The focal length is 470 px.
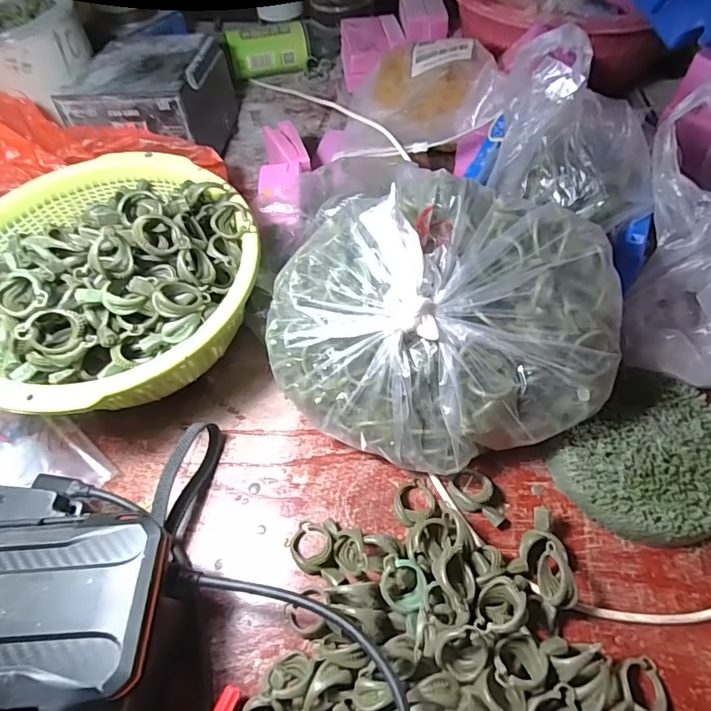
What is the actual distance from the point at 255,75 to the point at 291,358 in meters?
0.45

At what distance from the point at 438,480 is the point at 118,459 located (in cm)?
20.7

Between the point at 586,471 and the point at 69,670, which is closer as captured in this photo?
the point at 69,670

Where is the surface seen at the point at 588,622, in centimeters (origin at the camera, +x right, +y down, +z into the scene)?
(12.0, 13.8, 24.2)

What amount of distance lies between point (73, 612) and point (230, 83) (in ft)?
1.68

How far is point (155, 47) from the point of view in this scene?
0.46 m

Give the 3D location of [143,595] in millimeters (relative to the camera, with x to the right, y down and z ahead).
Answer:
(-89, 101, 196)

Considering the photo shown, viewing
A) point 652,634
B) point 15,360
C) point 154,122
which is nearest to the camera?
point 652,634

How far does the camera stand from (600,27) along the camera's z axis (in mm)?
402

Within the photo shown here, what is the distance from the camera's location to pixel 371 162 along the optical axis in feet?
1.20

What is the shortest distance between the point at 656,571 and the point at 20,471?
0.38 m

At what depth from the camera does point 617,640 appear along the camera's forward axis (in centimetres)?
23.7

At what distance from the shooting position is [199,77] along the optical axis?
1.414 feet

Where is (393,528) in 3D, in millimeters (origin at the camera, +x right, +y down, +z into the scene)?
(22, 101, 274)

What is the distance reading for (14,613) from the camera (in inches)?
7.66

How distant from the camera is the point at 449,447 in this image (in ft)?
0.85

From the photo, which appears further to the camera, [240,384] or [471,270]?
[240,384]

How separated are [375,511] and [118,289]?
19.9 cm

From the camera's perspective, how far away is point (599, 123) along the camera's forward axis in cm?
28.0

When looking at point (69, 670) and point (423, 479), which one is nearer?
point (69, 670)

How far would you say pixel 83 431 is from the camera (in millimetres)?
302

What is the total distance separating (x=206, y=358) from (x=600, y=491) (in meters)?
0.25

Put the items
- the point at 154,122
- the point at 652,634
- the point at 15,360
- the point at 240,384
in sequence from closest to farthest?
the point at 652,634 → the point at 15,360 → the point at 240,384 → the point at 154,122
